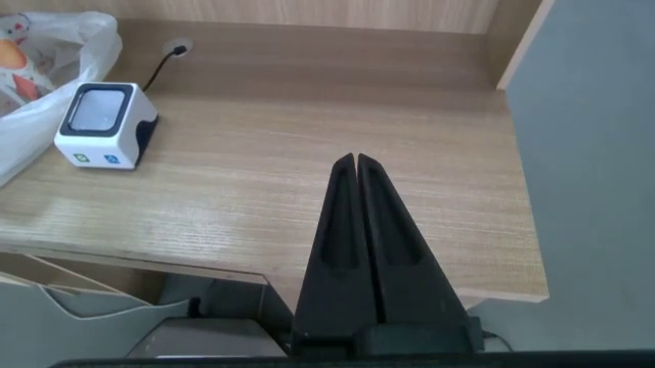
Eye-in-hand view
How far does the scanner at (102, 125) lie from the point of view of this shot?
46.1 cm
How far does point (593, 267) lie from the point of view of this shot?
112.8 cm
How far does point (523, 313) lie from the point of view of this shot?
105.8 cm
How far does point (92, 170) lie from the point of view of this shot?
49.5 cm
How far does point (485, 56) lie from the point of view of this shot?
59.2 cm
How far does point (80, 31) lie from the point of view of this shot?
57.8 cm
